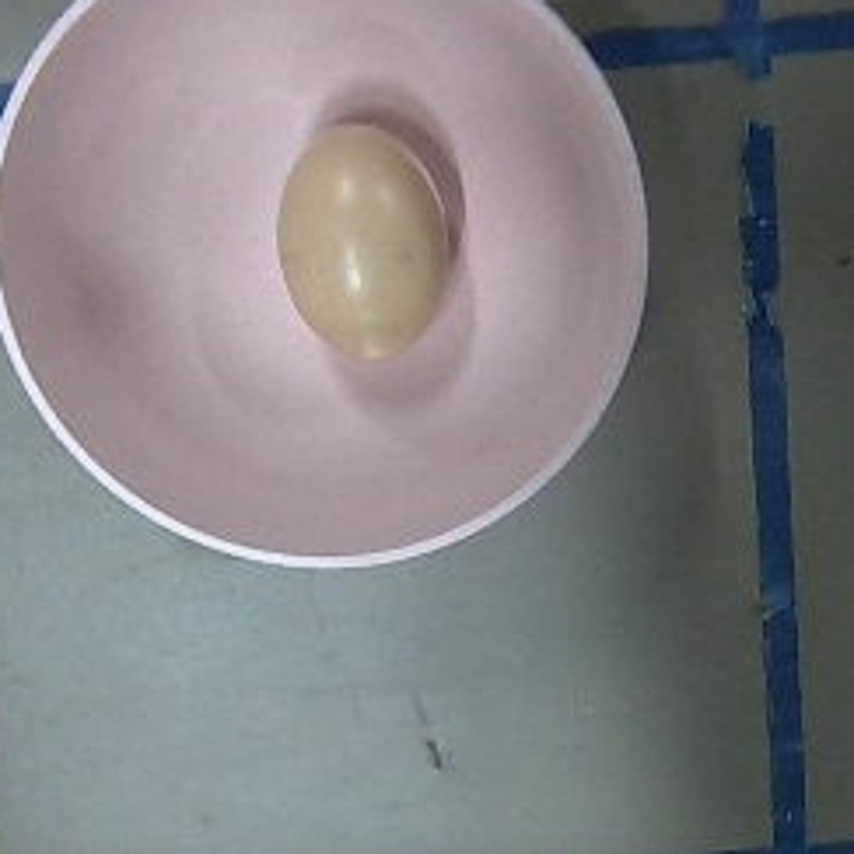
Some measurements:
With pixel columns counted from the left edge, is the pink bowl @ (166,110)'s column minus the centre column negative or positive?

negative

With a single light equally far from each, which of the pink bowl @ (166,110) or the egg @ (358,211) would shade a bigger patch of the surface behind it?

the pink bowl

